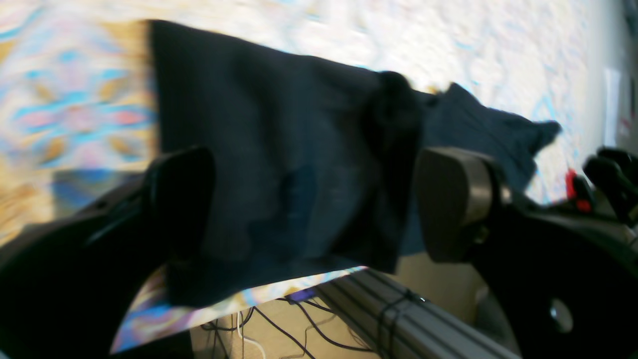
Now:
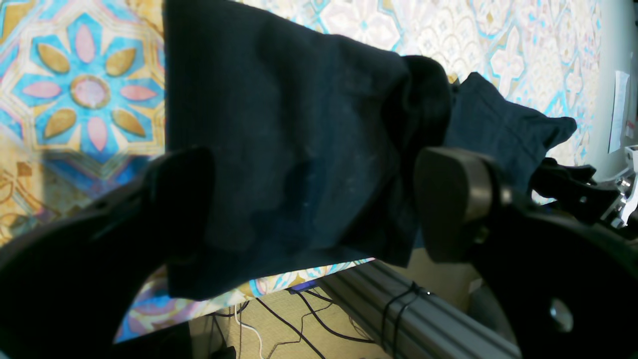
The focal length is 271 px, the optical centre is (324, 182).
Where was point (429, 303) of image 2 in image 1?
[423, 309]
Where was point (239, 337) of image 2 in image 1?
[242, 352]
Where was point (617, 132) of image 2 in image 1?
[611, 131]
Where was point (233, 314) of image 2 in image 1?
[236, 328]
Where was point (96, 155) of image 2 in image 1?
[93, 175]
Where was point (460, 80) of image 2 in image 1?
[441, 89]
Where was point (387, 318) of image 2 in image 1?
[382, 325]
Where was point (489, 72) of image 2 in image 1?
[470, 81]
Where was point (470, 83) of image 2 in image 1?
[449, 92]
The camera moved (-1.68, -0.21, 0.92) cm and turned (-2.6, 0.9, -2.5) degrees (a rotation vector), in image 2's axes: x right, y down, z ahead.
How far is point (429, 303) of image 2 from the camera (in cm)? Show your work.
Same point in image 1: (423, 309)
Lens distortion: small
Corrected for the turn = (423, 309) rotated by (2.6, -0.9, 2.5) degrees = (411, 298)
Shift in x = 411 - 429 = -18 px
Pixels from centre = 411 - 324 = 87 px
Depth = (focal length · move right - pixels from centre · move ahead) / shift = (271 · (-1.68) - 87 · 0.92) / (-18) = (-455.28 - 80.04) / (-18) = -535.32 / (-18) = 29.7 cm
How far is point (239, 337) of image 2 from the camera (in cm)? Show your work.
Same point in image 1: (242, 352)
Lens distortion: small
Corrected for the turn = (242, 352) rotated by (2.6, -0.9, 2.5) degrees = (233, 332)
Shift in x = 233 - 239 = -6 px, too small to triangulate
Depth by eye ≈ 103.2 cm
